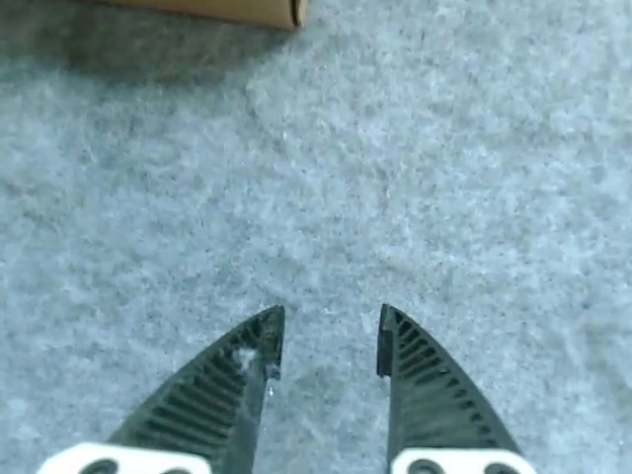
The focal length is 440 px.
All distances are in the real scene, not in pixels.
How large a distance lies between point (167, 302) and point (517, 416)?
0.110 meters

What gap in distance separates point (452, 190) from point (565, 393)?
2.73 inches

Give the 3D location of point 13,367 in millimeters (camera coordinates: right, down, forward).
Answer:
(-93, 39, 132)

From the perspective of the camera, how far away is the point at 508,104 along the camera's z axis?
145mm

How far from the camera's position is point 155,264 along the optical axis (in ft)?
0.449

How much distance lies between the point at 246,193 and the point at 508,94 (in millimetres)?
91

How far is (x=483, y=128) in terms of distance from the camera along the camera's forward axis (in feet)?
0.472

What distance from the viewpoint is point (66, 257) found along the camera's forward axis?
137 mm

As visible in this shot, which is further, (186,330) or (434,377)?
(186,330)

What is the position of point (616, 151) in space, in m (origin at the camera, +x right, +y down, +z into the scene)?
(0.093, -0.028, 0.143)

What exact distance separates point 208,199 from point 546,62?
119 mm

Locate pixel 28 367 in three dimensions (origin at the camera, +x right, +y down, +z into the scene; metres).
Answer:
(-0.089, 0.039, 0.132)

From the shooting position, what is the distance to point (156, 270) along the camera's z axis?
137 mm

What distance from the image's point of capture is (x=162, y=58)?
5.76 inches

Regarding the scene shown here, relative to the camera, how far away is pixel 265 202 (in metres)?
0.140

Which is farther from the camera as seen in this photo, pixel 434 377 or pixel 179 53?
pixel 179 53

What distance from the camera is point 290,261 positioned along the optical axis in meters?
0.137

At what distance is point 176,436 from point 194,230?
2.75 inches

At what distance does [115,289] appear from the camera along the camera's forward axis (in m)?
0.136

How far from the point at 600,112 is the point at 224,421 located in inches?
5.71
